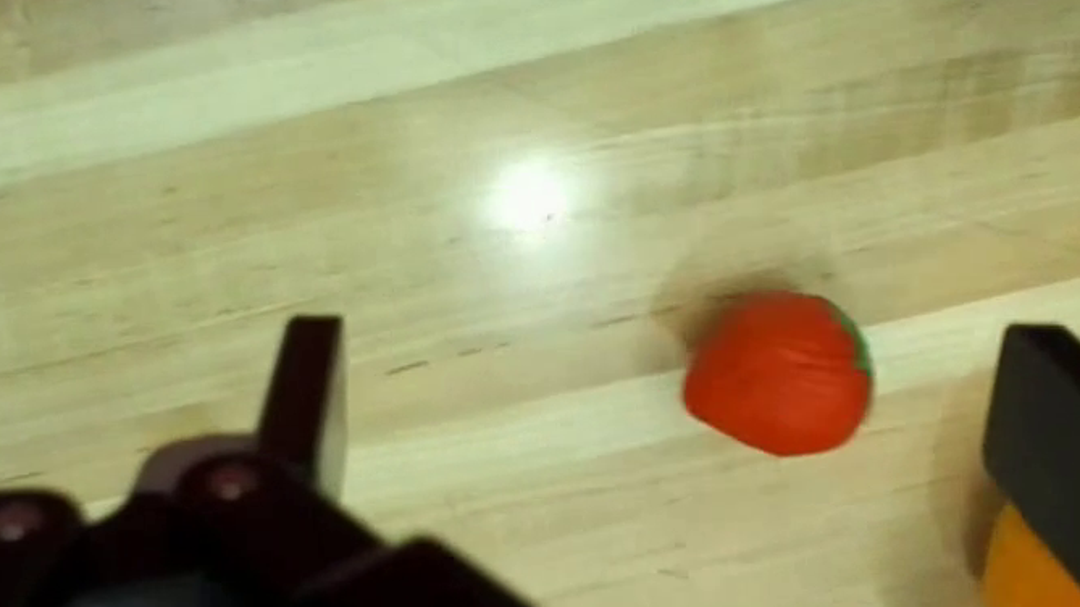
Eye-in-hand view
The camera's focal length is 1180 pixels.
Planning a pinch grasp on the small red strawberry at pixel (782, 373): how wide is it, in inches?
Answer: 1.9 in
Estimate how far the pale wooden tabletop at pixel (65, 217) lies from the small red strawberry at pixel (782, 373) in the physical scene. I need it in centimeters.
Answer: 19.1 cm
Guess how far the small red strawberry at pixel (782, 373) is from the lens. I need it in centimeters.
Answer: 30.8 cm
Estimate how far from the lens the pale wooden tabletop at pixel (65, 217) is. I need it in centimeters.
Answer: 31.0 cm
